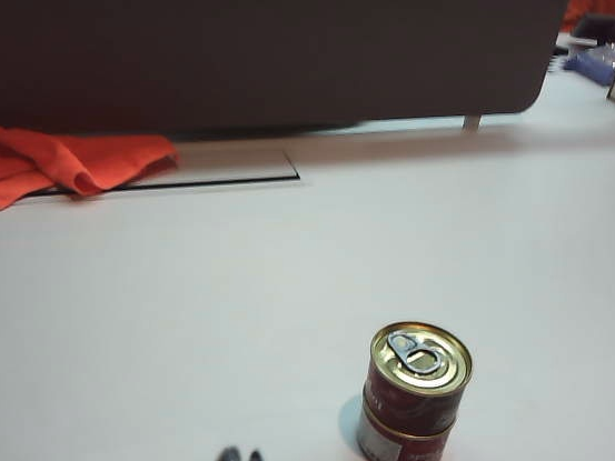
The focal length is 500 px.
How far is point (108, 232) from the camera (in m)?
0.50
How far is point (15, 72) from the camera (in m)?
0.58
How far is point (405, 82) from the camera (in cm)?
70.6
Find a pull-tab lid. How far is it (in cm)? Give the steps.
Position in the image: (417, 356)
Endpoints: (371, 344), (469, 372)
Size in pixels = √((469 − 371)² + (372 − 344)²) = 102 px
Physical size ≈ 5.1 cm
Distance = focal length × physical size ÷ size in pixels = 500 × 5.1 ÷ 102 = 25.0 cm
